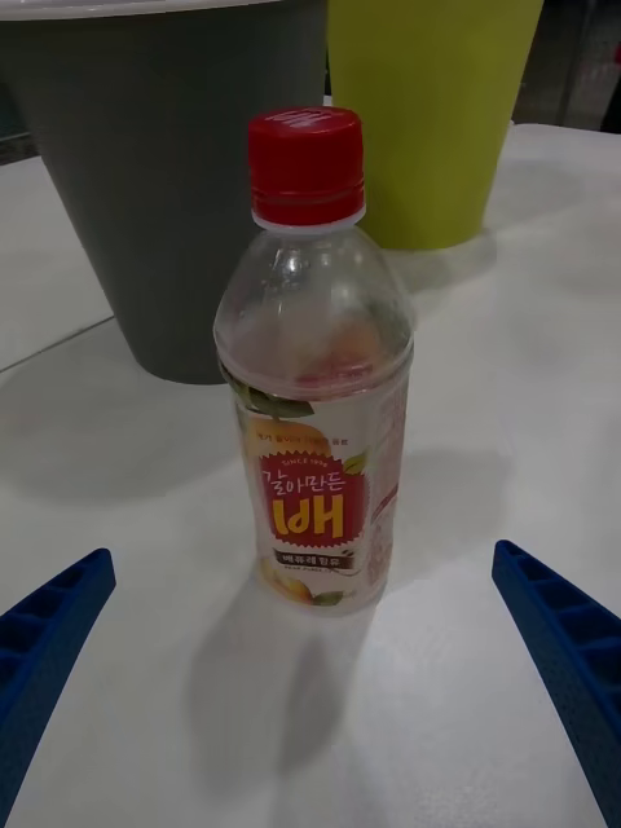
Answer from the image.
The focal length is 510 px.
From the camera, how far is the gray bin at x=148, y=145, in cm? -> I'd estimate 25.9 cm.
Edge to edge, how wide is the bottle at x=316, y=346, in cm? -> Somewhere near 6.3 cm.
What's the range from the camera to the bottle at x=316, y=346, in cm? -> The bottle at x=316, y=346 sits about 14.9 cm away.
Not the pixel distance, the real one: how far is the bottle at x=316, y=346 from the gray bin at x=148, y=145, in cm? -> The distance is about 18.2 cm.
